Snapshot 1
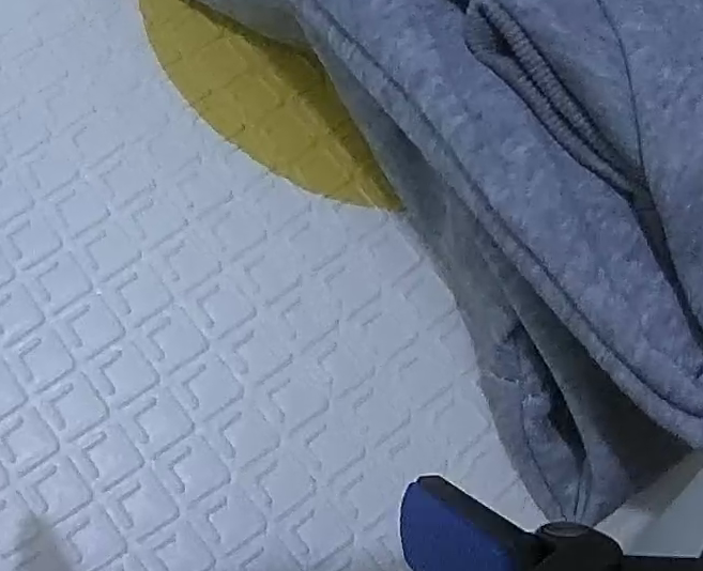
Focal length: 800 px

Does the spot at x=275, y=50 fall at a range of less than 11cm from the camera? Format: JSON {"result": false}
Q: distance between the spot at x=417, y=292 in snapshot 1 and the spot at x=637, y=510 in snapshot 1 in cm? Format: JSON {"result_cm": 9.7}
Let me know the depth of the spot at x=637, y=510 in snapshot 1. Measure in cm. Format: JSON {"result_cm": 23.1}
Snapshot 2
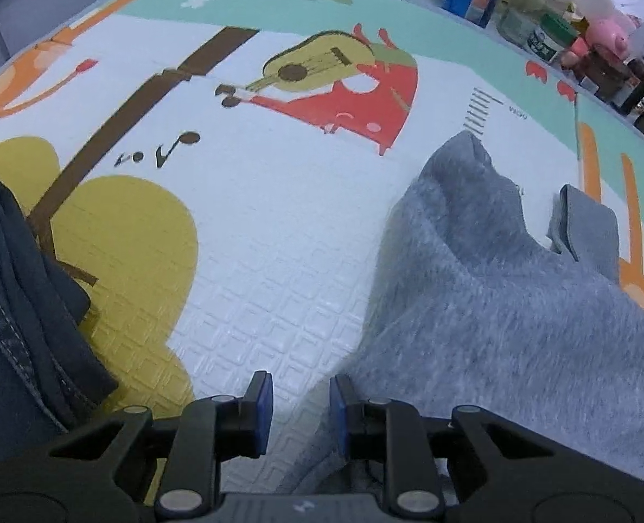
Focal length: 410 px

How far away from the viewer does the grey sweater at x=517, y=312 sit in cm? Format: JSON {"result_cm": 19.6}
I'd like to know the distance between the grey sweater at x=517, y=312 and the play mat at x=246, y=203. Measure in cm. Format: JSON {"result_cm": 17.0}
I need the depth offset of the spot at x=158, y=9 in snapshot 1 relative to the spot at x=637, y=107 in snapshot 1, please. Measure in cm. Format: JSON {"result_cm": 7.1}
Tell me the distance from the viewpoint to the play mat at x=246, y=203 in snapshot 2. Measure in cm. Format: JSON {"result_cm": 24.5}
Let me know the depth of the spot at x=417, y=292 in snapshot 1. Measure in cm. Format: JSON {"result_cm": 24.0}
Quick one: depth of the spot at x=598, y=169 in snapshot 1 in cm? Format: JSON {"result_cm": 20.2}
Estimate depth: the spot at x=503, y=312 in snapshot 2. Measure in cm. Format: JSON {"result_cm": 19.4}
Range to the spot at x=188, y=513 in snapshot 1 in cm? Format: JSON {"result_cm": 20.7}
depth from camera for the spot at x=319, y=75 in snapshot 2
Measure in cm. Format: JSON {"result_cm": 33.1}
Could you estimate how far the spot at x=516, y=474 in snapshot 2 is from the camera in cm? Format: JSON {"result_cm": 6.0}
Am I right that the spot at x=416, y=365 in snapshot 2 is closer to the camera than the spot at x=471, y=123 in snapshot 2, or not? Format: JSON {"result": true}
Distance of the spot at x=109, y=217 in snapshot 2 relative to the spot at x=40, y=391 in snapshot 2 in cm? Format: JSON {"result_cm": 13.5}
